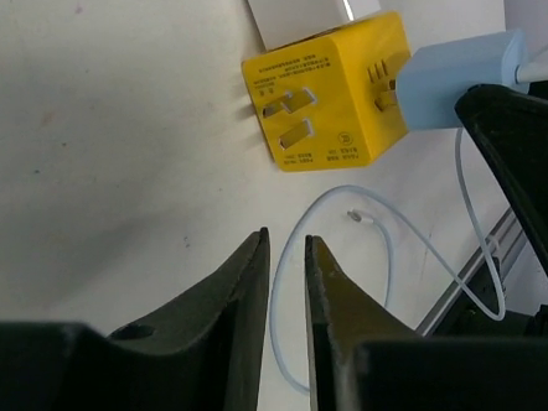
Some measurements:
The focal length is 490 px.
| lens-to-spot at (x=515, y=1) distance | 57 centimeters |
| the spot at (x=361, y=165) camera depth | 22 centimeters |
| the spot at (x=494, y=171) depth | 17 centimeters |
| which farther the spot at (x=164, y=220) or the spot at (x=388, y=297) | The spot at (x=388, y=297) |
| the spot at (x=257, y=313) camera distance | 12 centimeters |
